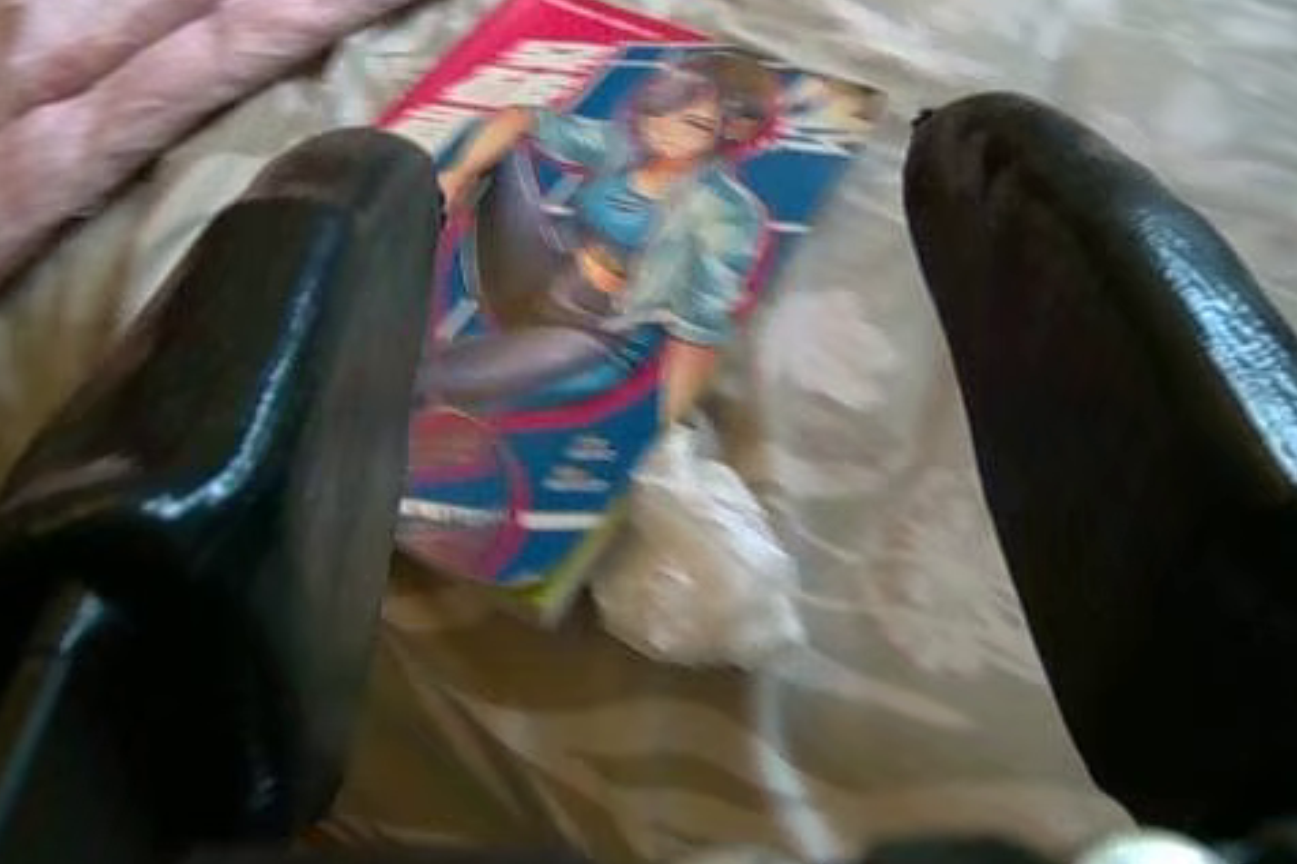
Query: Suppose the image is a map with north at the bottom. Is the white tissue north of the comic book? Answer in JSON.
Result: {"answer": "yes"}
Query: Which side of the photo, bottom or top, should a crop start from so that the comic book disappears before the white tissue? Answer in JSON.
Result: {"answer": "top"}
